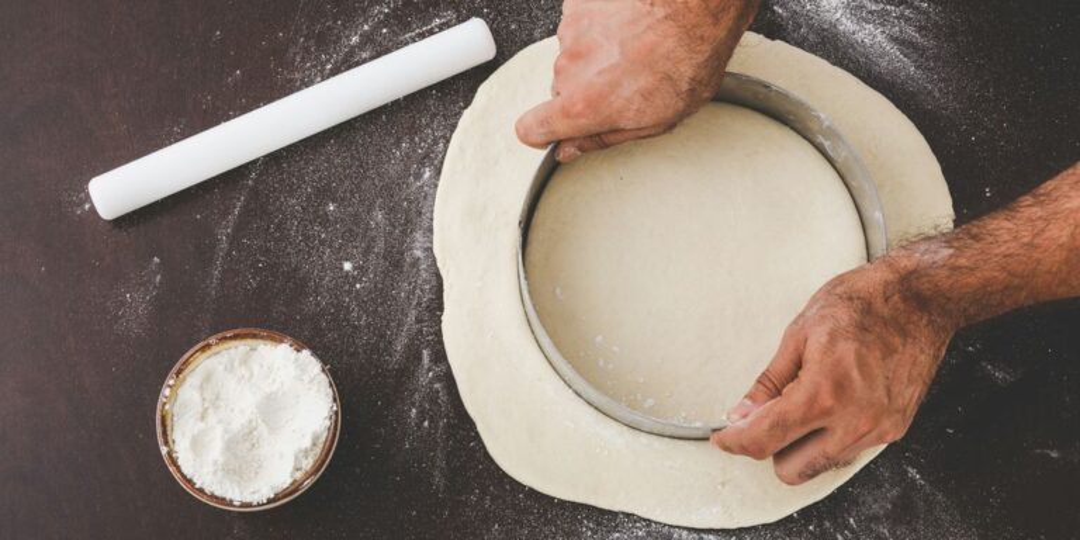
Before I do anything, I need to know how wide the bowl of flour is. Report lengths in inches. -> About 4.6 inches
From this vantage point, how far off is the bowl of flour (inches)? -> About 31.2 inches
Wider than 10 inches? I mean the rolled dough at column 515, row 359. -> Yes
